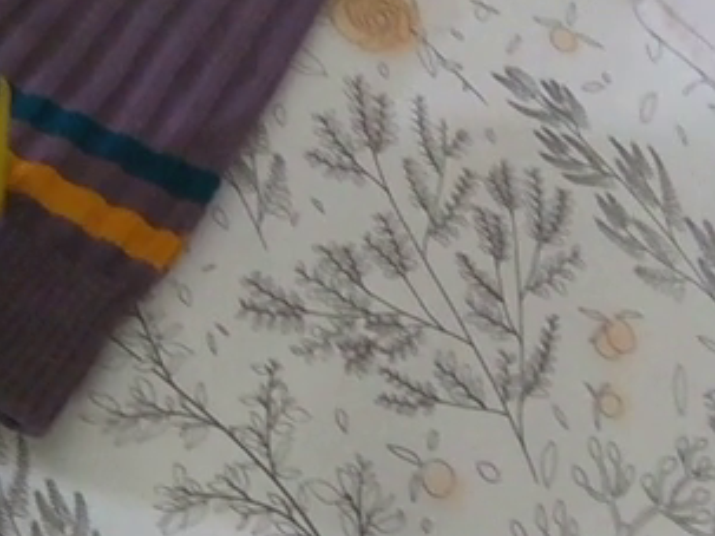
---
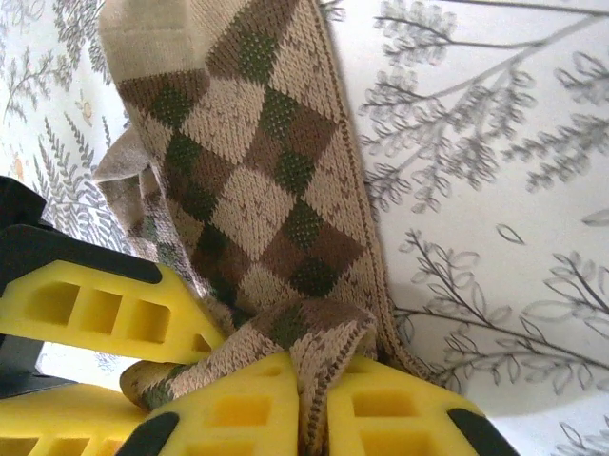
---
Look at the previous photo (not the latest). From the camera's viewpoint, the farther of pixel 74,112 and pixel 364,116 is pixel 364,116.
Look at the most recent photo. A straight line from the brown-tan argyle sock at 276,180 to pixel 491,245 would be 5.8 centimetres long.
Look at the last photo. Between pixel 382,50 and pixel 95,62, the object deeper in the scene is pixel 95,62.
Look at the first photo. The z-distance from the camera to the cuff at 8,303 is 21.2 centimetres.
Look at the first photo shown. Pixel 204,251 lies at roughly 24.0 centimetres from the camera.
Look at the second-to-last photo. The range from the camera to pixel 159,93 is 24.2 centimetres.
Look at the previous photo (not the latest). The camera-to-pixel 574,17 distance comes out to 30.3 centimetres.
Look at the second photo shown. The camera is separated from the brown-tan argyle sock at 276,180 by 10.6 centimetres.
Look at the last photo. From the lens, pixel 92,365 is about 25.1 centimetres away.
